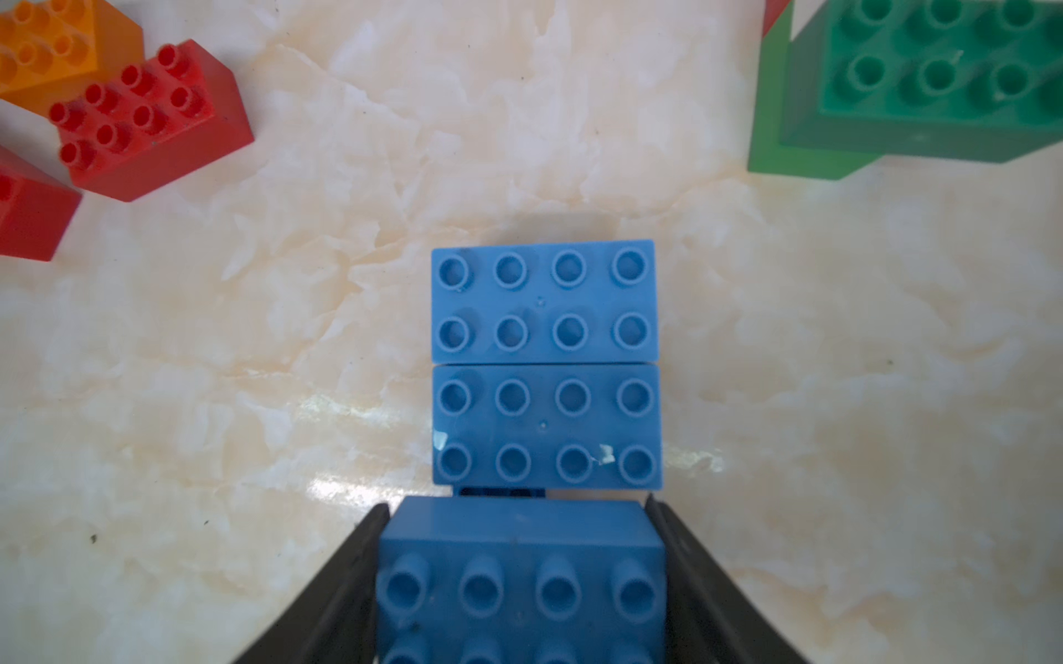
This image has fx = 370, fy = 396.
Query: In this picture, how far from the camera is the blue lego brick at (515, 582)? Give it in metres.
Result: Approximately 0.079 m.
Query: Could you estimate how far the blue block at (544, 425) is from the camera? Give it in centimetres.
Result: Approximately 10.1 cm.
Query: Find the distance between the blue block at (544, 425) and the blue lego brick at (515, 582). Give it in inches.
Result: Approximately 1.4 in.
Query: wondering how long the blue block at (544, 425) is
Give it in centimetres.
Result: Approximately 6.2 cm.
